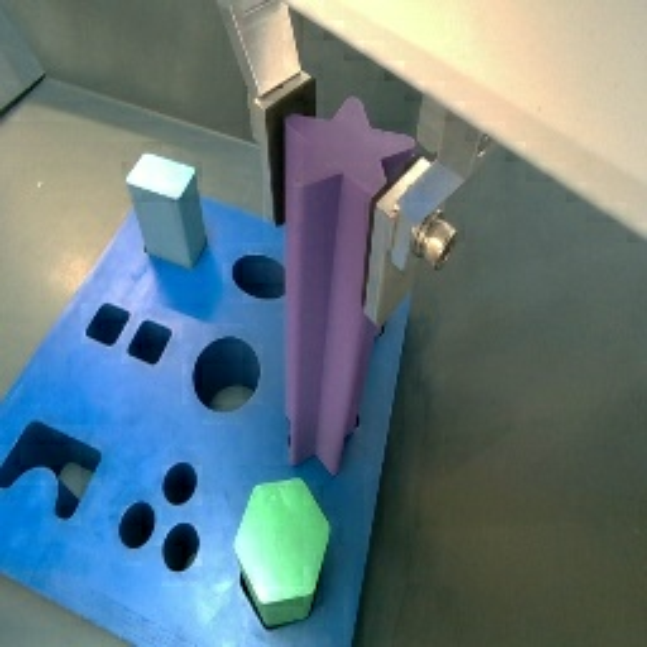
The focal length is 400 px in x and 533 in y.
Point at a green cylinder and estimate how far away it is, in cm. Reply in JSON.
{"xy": [284, 544], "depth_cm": 16.5}
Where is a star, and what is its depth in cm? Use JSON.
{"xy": [329, 279], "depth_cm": 14.7}
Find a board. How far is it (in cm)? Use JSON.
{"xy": [127, 405], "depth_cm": 24.3}
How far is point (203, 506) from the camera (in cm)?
21.9
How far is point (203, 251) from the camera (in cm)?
30.5
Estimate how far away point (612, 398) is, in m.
0.188
